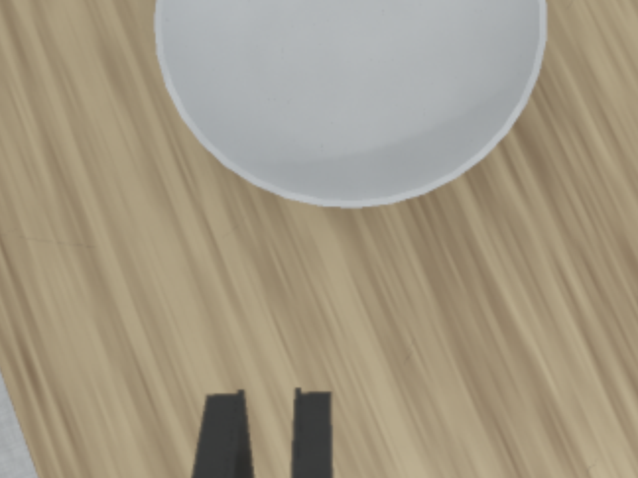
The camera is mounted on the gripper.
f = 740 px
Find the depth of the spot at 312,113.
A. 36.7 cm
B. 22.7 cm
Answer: A
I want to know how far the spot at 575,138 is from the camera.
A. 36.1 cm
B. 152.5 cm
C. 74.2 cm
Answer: A
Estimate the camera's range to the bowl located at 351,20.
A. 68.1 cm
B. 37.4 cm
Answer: B
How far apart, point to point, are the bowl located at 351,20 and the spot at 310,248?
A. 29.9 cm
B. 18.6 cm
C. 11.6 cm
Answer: C
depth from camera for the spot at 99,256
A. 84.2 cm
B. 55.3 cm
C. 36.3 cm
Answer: C
